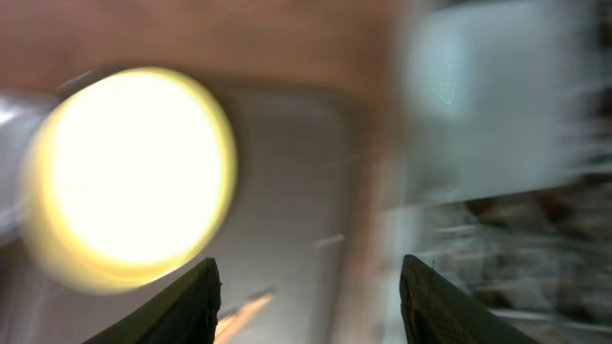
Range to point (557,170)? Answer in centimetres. 22.4 centimetres
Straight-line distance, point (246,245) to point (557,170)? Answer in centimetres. 24.8 centimetres
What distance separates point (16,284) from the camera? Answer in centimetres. 29.2 centimetres
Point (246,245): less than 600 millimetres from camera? yes
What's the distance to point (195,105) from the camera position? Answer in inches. 11.4 inches
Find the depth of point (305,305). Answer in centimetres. 25.7 centimetres
